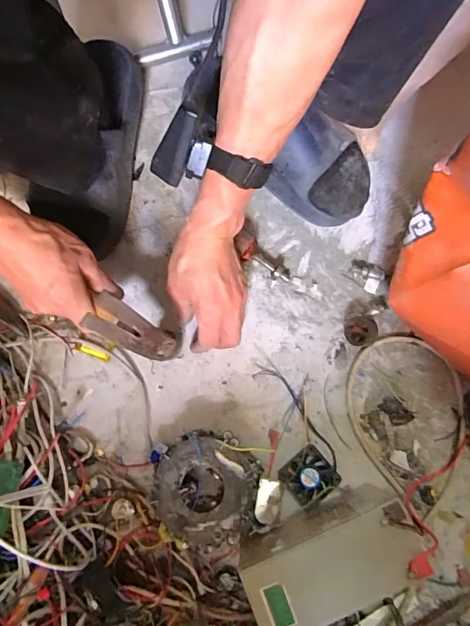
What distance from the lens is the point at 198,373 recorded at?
0.485 meters

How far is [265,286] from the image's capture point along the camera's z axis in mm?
504

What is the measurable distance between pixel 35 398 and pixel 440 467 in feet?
1.468

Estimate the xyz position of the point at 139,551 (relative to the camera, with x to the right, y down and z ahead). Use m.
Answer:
(-0.096, 0.240, 0.425)

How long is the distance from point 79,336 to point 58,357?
0.107 ft

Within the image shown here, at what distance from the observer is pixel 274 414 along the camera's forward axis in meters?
0.470

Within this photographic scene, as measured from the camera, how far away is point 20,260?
1.228 feet

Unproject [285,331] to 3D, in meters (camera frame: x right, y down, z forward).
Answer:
(0.059, 0.022, 0.492)

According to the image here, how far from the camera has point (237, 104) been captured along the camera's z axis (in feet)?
1.061

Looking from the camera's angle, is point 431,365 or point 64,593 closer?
point 64,593

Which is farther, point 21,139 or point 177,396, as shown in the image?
point 177,396

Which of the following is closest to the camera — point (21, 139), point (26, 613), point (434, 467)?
point (21, 139)

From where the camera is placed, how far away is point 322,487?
43.8cm

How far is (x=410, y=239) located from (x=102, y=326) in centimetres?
35.0

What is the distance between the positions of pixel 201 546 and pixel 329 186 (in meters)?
0.414

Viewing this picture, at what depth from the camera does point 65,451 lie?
0.452m

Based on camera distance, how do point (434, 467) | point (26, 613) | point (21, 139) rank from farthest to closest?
point (434, 467) > point (26, 613) > point (21, 139)

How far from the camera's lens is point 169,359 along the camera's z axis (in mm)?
492

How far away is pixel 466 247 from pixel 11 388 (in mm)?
481

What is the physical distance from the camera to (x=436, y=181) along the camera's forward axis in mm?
390

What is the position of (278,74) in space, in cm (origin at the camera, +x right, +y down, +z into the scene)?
(3.1, -17.0, 30.0)

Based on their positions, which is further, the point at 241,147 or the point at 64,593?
the point at 64,593

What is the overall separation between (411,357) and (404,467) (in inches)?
4.84
